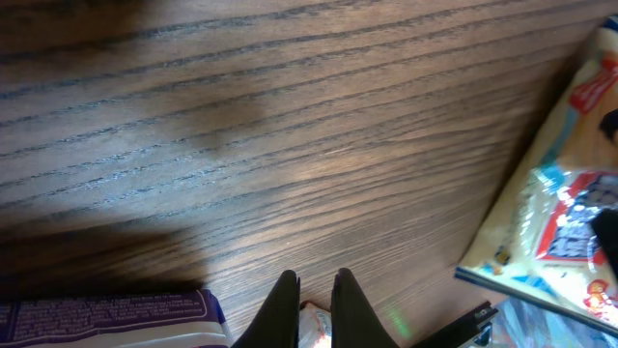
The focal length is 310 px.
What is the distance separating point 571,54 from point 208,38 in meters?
0.191

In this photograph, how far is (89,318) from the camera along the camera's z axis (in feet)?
0.327

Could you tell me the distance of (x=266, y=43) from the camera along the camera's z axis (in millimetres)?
88

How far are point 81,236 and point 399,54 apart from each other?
12.2cm

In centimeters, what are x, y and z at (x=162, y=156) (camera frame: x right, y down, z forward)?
(-4.4, -0.6, 9.4)

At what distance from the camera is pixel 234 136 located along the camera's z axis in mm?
101

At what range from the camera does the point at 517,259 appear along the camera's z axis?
0.784 ft

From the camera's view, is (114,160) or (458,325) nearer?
(114,160)

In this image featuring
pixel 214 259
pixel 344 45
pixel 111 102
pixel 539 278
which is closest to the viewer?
pixel 111 102

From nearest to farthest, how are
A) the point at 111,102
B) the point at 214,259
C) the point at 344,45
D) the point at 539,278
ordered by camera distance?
1. the point at 111,102
2. the point at 344,45
3. the point at 214,259
4. the point at 539,278

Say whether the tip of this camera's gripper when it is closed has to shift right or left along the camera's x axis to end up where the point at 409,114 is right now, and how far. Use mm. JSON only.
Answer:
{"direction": "right", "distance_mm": 44}

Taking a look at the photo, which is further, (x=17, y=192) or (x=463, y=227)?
(x=463, y=227)

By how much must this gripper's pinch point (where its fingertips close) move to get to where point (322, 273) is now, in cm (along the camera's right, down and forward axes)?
(0.8, 2.3, 8.7)

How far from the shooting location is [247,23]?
0.083 meters

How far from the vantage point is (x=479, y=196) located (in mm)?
224

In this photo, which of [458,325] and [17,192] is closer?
[17,192]

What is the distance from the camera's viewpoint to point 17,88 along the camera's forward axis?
0.225ft

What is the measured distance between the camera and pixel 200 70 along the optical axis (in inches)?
3.32

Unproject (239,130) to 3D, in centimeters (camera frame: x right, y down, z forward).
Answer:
(-2.2, -1.4, 10.1)

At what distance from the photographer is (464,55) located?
129 millimetres

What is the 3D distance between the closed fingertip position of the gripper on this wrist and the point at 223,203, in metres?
0.044

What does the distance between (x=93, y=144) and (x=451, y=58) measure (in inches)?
5.09

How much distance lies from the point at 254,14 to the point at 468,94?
0.360ft

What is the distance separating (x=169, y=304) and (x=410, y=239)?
0.505 feet

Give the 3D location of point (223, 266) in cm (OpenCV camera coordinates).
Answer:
(-3.8, 4.0, 13.7)

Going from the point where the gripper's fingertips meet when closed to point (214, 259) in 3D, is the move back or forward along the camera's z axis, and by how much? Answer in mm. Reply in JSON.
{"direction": "forward", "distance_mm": 36}

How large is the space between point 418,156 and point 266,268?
94 mm
